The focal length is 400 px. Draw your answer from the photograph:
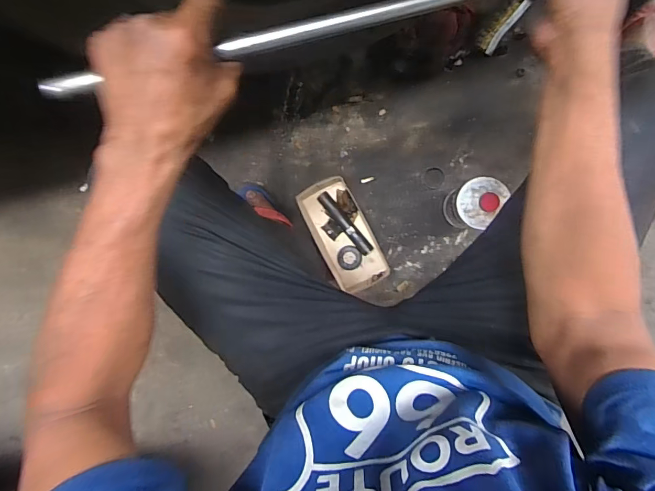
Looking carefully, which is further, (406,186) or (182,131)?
(406,186)

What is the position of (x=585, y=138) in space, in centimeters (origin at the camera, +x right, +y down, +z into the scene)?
(21.0, -8.7, 31.6)

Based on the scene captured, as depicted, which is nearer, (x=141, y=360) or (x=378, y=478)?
(x=378, y=478)

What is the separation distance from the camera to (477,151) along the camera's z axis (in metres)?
0.803

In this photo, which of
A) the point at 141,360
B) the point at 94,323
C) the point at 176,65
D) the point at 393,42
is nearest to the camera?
the point at 176,65

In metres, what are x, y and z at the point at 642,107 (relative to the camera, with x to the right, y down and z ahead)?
(0.303, -0.133, 0.370)

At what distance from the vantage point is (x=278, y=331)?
0.470 metres

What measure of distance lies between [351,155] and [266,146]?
0.595ft

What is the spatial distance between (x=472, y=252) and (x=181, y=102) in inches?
15.46

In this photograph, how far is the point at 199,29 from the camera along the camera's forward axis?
0.910 feet

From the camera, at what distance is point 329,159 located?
848mm

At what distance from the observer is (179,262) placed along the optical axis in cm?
45.4

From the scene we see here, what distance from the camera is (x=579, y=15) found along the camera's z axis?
0.958 feet

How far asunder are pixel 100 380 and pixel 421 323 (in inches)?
13.31

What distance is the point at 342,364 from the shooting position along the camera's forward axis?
41.9cm

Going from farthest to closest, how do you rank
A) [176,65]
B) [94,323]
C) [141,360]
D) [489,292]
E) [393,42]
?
[393,42] > [489,292] > [141,360] > [94,323] > [176,65]

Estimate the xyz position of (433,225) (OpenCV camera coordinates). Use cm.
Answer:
(22.0, -4.2, 82.7)

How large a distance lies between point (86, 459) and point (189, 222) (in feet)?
0.746

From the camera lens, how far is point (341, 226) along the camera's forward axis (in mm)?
819

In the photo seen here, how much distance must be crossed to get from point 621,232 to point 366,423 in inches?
10.22

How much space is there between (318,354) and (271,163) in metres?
0.504

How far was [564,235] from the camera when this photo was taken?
33.9 centimetres
